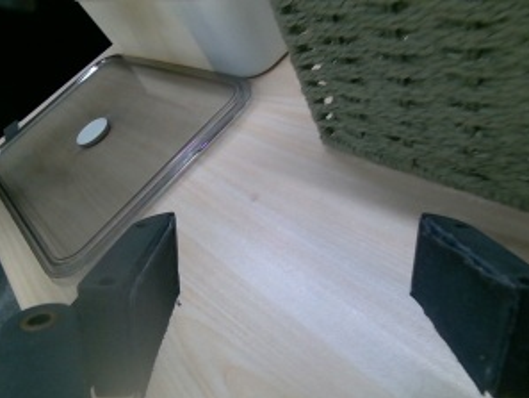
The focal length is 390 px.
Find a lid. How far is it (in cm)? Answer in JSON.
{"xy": [89, 161], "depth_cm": 34.3}
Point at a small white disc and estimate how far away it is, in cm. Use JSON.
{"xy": [95, 129], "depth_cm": 36.7}
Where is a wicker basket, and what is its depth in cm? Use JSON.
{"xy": [478, 93], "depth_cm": 13.7}
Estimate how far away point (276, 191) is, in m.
0.23
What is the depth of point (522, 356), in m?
0.07
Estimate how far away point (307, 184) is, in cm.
22.1
